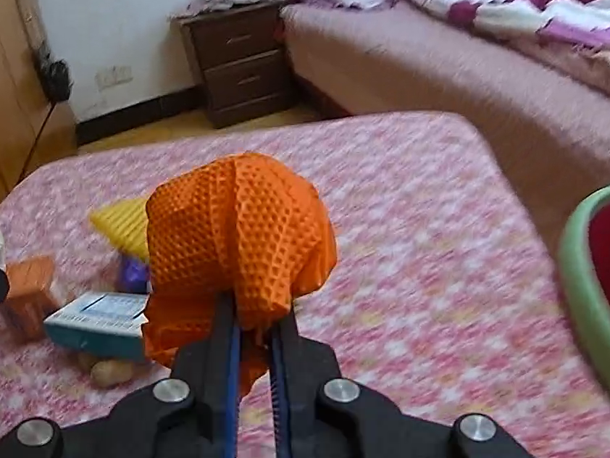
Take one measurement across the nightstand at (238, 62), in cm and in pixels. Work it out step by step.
True span: about 49.6 cm
Endpoints: (227, 10), (251, 118)
Span in the image = sqrt((251 - 227)^2 + (118 - 10)^2) = 111 px
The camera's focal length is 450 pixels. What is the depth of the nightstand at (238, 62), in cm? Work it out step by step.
Depth = focal length * true span / span in the image = 450 * 49.6 / 111 = 201.1 cm
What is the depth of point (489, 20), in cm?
105.0
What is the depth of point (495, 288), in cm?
25.5
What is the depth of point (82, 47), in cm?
198.3
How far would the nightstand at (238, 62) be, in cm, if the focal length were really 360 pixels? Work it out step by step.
Depth = focal length * true span / span in the image = 360 * 49.6 / 111 = 160.9 cm
